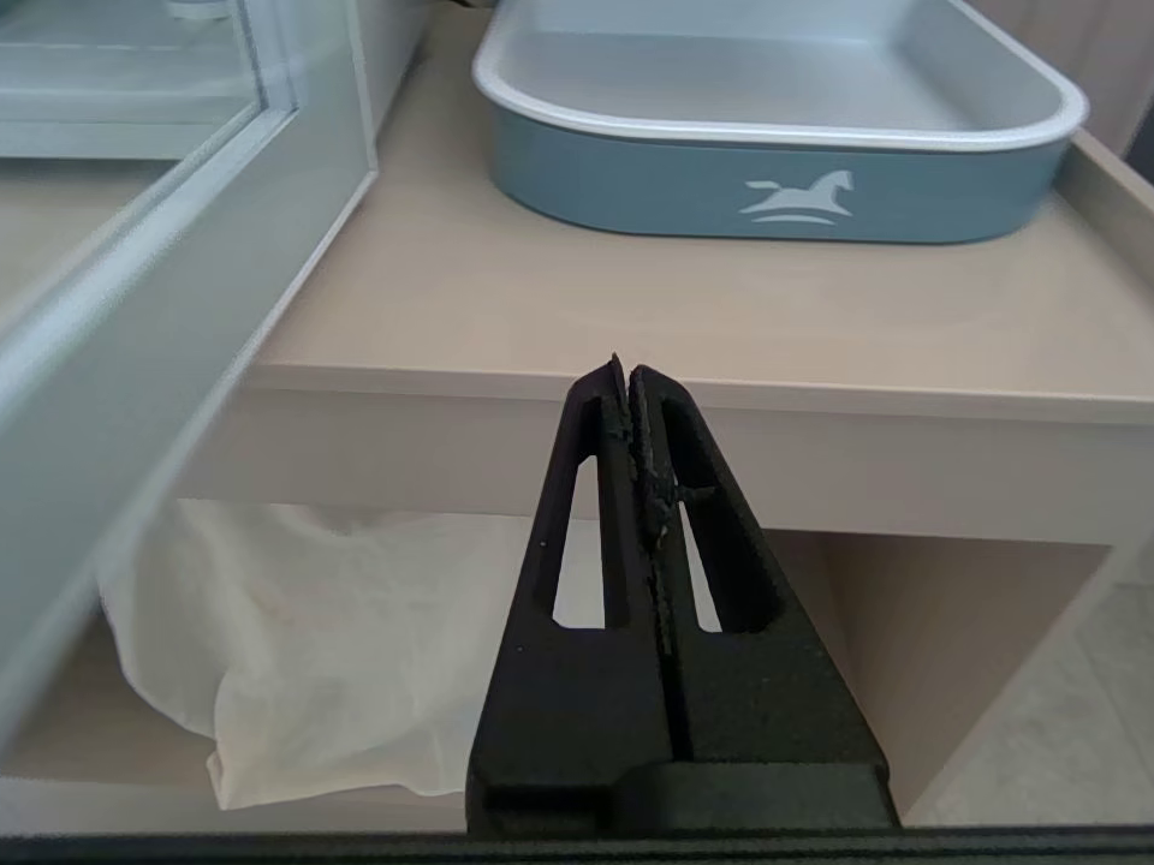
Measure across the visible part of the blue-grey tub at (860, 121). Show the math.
True span ≈ 30.5 cm
Edge pixels: (497, 121), (1082, 121)
Span in the image = 1082 - 497 = 585 px
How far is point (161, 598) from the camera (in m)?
0.62
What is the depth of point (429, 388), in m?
0.34
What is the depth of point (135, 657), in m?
0.65
